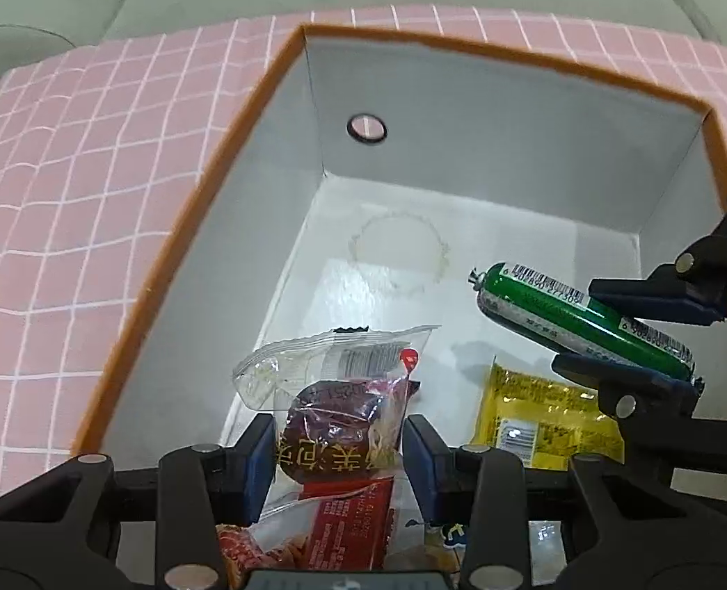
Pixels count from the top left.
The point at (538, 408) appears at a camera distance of 22.8 cm.
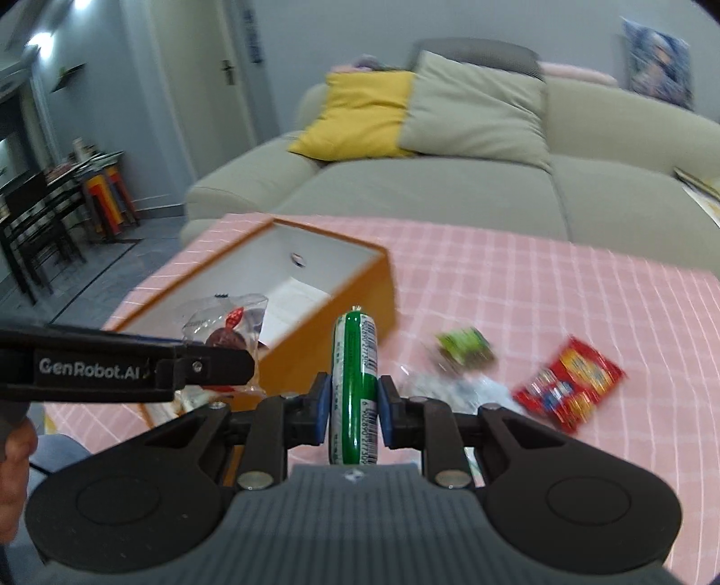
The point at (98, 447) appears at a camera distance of 33.0 cm.
